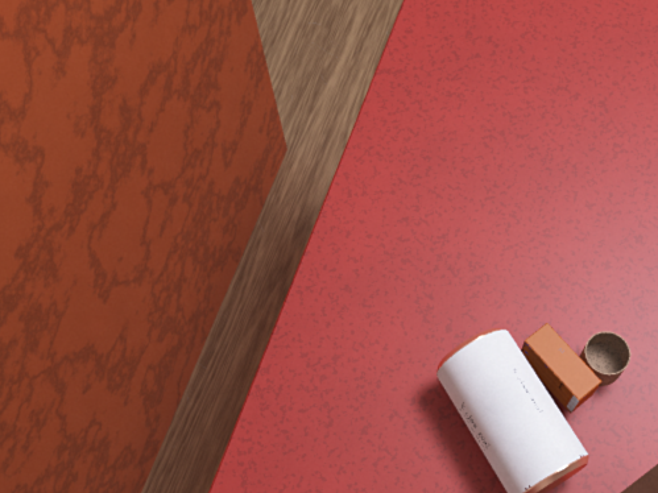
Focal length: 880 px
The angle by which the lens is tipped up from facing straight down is 26 degrees.
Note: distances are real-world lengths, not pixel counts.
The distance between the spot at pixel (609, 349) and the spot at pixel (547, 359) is 7 cm.
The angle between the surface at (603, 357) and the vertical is 90 degrees.
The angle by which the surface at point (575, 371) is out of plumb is 90 degrees.
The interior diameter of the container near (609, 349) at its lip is 3 cm.
